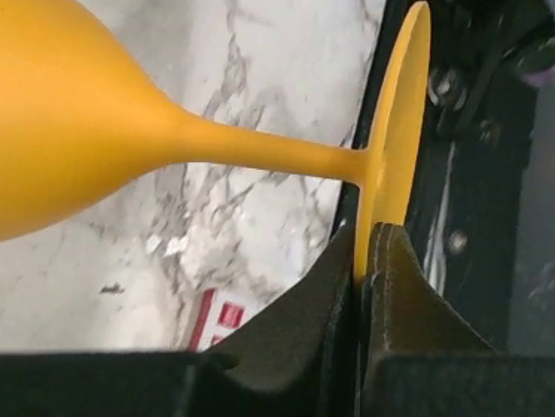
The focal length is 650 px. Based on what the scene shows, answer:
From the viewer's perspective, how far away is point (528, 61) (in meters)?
0.435

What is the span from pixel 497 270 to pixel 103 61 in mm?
296

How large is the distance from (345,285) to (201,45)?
25.7 cm

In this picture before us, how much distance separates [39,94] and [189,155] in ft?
0.106

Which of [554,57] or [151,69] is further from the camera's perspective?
[554,57]

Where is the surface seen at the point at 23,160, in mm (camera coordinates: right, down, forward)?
(-51, -10, 143)

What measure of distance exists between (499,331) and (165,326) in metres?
0.192

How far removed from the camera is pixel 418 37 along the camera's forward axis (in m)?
0.140

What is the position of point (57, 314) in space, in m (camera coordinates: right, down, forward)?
(-0.087, 0.042, 0.285)

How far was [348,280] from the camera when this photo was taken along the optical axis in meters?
0.108

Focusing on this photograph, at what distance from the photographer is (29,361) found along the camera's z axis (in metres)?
0.037

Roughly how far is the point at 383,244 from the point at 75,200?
0.072 meters

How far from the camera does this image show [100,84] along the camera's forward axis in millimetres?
146

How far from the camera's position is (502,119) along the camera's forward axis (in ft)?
1.342

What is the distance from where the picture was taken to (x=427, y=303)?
0.311 feet

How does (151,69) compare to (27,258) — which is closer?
(27,258)

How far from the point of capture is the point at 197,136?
148mm

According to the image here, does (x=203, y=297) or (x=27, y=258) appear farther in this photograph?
(x=203, y=297)

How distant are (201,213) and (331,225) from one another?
0.069 m

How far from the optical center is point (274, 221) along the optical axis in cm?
33.2

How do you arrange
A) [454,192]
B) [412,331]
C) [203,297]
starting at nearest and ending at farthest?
[412,331] < [203,297] < [454,192]

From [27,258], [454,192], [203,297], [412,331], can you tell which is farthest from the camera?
[454,192]

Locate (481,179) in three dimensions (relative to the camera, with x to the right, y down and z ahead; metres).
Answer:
(0.128, -0.018, 0.390)
